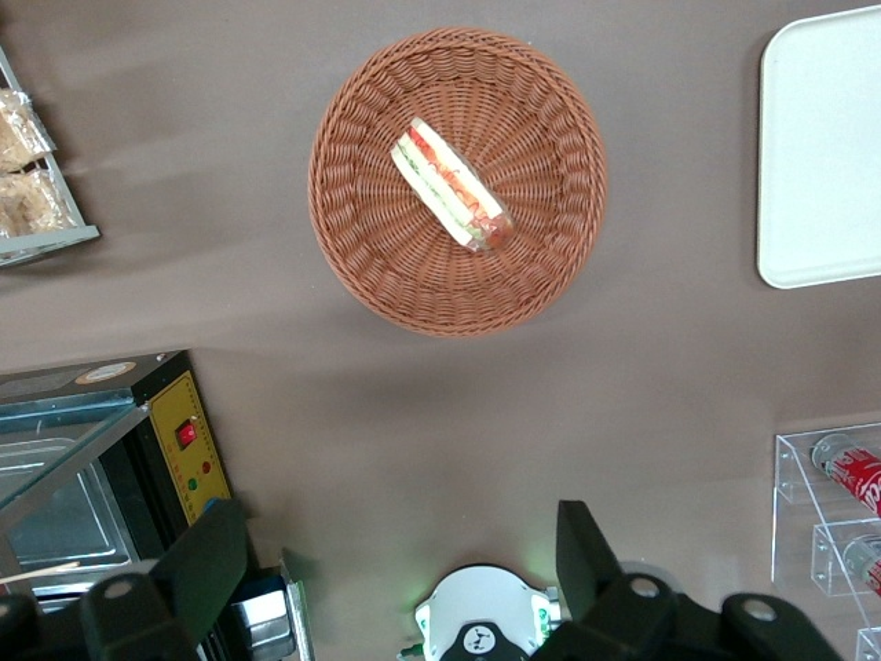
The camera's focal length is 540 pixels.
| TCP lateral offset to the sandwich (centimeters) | right by 2.0 |
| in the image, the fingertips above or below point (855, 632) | above |
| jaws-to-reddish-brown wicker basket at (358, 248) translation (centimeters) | left by 7.7, up by 7.8, forward by 42.9 |
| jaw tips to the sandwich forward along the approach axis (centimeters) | 32.7 |
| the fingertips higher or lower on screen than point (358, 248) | lower |
